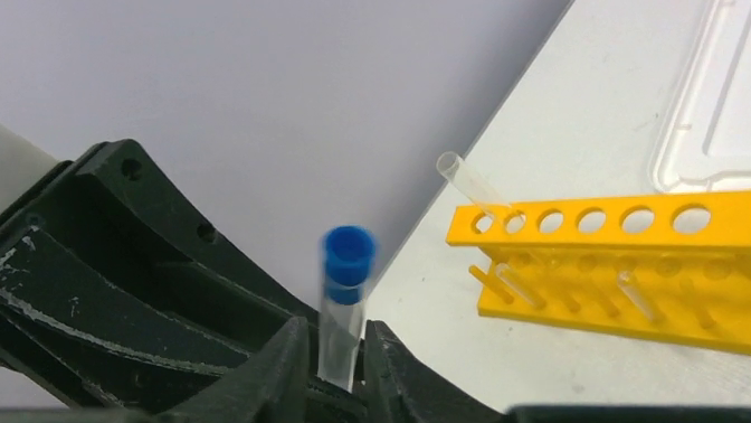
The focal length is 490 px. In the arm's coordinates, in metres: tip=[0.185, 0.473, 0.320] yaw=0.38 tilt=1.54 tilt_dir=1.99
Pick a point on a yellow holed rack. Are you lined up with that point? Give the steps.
Yellow holed rack: at (659, 282)
Spot straight below the gripper: (340, 330)
Gap right in the image ≈ 0.057 m
Gap up in the image ≈ 0.142 m
Image right, in the arm's axes = (cos(yaw), sin(yaw)) = (cos(0.38), sin(0.38)) = (0.929, 0.371)
Image up, in the arm's axes = (-sin(yaw), cos(yaw)) = (-0.371, 0.929)
Move = gap right · image right + gap up · image up = 0.057 · (0.929, 0.371) + 0.142 · (-0.371, 0.929) = (0.000, 0.153) m
Goal = tip + move = (0.185, 0.473) + (0.000, 0.153) = (0.185, 0.626) m
Length of the move = √(0.000² + 0.153²) = 0.153 m
Lined up (within 0.02 m)? 0.153 ≥ 0.02, so no
